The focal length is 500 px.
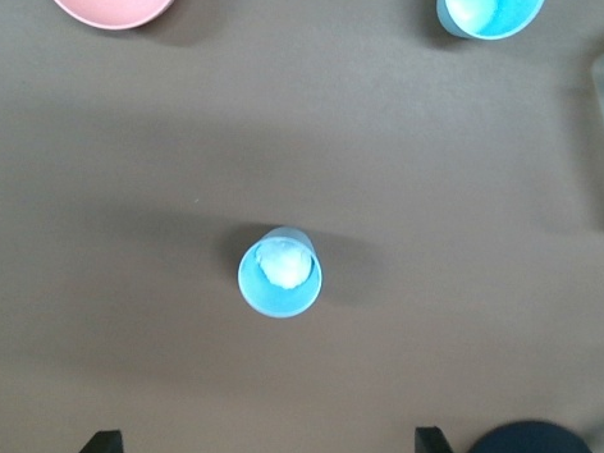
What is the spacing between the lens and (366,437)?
0.578 m

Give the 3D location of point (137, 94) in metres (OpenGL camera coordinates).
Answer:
(-0.160, 0.129, -0.489)

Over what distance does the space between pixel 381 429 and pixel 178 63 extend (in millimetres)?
459

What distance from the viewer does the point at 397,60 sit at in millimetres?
467

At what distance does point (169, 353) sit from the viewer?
56.4cm

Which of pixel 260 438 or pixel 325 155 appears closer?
pixel 325 155

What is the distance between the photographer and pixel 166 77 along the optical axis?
0.484 metres

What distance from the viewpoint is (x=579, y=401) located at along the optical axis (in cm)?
54.8

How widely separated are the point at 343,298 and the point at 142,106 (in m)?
0.284

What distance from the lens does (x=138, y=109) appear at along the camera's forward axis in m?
0.493

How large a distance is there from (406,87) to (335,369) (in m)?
0.311

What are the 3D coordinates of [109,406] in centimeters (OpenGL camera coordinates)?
(-23.4, -21.8, -58.8)

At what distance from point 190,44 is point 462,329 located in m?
0.403

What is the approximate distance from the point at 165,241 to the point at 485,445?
0.429 m

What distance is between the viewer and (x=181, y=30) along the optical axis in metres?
0.472

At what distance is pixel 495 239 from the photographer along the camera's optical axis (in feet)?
1.658

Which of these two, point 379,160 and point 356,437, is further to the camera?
point 356,437

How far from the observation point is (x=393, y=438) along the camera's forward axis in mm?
577

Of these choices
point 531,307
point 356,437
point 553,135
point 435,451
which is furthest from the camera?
point 356,437

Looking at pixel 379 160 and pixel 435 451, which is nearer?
pixel 435 451

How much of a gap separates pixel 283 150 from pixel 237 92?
0.070 meters

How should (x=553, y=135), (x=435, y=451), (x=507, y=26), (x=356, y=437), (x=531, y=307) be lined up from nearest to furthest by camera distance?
(x=435, y=451)
(x=507, y=26)
(x=553, y=135)
(x=531, y=307)
(x=356, y=437)

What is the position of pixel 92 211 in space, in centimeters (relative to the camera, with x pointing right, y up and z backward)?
(-22.1, 1.5, -52.4)
